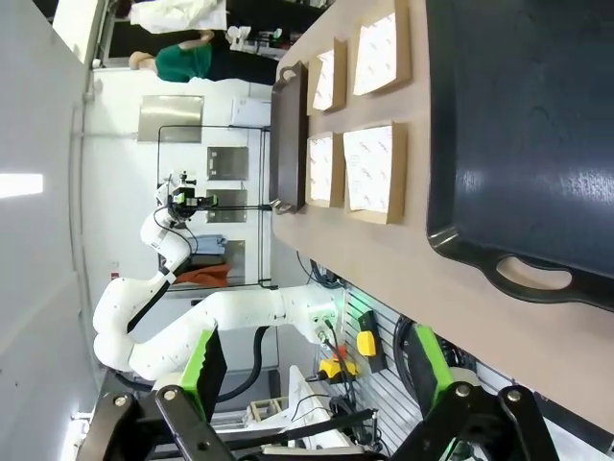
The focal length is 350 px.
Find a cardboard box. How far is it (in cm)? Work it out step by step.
Pixel: (374, 149)
Edges: (375, 126), (375, 223)
Size in pixels = 223 - 126 = 97 px
Real size ≈ 14.5 cm
Depth = focal length × real size / size in pixels = 350 × 14.5 / 97 = 52.3 cm
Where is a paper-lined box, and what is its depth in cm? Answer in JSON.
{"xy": [327, 88], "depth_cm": 64.9}
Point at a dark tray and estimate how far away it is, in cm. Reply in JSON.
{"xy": [289, 100], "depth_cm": 92.9}
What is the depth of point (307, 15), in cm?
206.9
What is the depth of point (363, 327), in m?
0.849
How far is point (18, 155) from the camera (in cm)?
189.7
